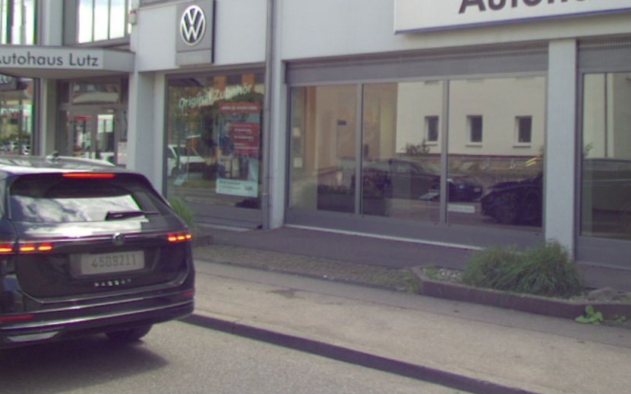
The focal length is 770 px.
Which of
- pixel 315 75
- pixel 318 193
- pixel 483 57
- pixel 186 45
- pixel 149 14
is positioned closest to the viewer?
pixel 483 57

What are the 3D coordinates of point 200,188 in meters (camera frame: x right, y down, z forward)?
(-0.76, -0.06, 5.11)

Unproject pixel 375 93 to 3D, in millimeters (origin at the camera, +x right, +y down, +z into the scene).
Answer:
(1449, -2414, 18059)

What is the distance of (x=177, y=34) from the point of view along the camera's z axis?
14871 mm

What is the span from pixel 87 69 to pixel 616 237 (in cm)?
1430

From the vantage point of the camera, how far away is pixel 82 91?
1784cm

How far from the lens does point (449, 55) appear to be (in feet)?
36.0

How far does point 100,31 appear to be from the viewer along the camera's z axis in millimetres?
17448

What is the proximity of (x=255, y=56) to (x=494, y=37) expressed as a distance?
5.12 metres

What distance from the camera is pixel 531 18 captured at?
991 centimetres

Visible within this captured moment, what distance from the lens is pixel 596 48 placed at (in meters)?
9.50

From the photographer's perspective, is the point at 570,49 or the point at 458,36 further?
the point at 458,36

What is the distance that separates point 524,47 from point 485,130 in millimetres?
8291

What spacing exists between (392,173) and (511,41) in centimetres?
644

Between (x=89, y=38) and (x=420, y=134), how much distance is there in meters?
7.15

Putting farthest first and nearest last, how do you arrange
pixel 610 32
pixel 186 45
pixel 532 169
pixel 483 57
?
pixel 532 169 > pixel 186 45 > pixel 483 57 > pixel 610 32

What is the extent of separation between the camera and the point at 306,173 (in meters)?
13.8

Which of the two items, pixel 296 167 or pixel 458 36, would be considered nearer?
pixel 458 36

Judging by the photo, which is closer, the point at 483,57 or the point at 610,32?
the point at 610,32

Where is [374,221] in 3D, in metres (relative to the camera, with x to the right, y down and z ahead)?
(0.93, 0.36, 11.94)

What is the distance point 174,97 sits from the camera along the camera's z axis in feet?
53.4

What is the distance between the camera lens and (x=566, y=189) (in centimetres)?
990

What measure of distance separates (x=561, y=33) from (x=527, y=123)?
30.9 ft
